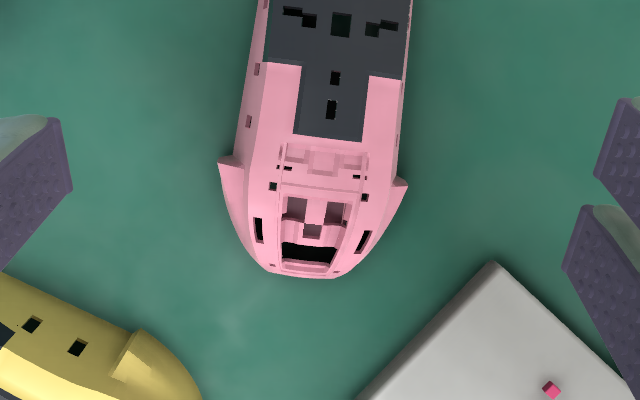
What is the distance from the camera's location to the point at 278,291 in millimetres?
230

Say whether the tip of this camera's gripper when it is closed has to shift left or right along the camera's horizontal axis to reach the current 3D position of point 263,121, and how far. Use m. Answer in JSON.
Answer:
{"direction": "left", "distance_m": 0.019}

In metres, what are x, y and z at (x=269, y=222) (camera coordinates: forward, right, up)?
(0.195, -0.017, -0.008)

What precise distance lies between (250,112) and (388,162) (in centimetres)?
5.0

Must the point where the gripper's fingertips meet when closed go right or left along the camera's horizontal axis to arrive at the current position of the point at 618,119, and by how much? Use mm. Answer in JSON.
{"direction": "right", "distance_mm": 60}

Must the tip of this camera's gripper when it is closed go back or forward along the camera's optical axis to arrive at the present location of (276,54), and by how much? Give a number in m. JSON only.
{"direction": "forward", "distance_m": 0.051}

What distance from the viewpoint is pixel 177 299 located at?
22.8 centimetres

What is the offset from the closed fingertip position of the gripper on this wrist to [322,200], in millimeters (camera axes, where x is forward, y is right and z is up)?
(61, -1, -6)

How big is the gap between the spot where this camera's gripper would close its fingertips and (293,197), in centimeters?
7.4

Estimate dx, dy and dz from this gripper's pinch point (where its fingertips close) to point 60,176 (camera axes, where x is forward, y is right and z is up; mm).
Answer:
(-1, -59, -1)

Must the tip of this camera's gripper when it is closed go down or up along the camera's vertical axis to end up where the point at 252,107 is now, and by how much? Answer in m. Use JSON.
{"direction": "up", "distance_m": 0.025}

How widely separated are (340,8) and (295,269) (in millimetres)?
92

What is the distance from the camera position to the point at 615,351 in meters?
0.115

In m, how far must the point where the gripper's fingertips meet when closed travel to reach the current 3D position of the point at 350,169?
0.056

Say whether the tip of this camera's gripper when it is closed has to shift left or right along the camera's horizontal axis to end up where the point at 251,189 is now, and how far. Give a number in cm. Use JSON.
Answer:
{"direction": "left", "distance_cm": 2.4}

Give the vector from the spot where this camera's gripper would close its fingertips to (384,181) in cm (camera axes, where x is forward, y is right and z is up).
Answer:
(6.0, 2.0, 0.0)

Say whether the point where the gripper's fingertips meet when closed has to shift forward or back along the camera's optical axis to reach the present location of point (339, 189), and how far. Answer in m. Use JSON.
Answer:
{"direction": "forward", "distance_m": 0.057}

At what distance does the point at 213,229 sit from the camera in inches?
8.80

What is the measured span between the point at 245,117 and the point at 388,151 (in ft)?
0.174

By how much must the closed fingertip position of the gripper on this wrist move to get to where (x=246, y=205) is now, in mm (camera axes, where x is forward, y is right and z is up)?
(66, -26, -8)
